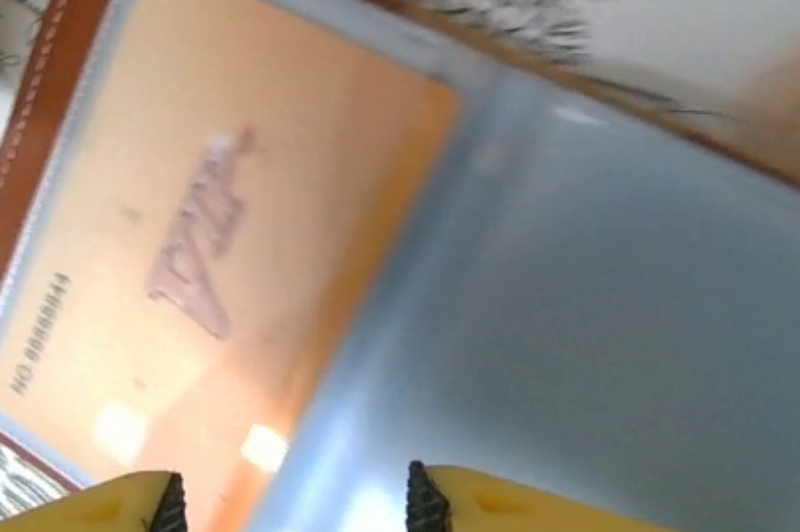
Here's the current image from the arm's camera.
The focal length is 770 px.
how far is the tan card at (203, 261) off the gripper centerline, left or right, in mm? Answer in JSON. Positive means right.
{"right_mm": -14}

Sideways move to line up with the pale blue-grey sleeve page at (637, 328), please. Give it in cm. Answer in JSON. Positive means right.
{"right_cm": 4.6}

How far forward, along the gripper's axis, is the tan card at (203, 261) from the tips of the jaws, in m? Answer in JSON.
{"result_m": 0.040}

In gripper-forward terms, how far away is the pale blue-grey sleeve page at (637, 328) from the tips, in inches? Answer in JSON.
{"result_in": 0.7}

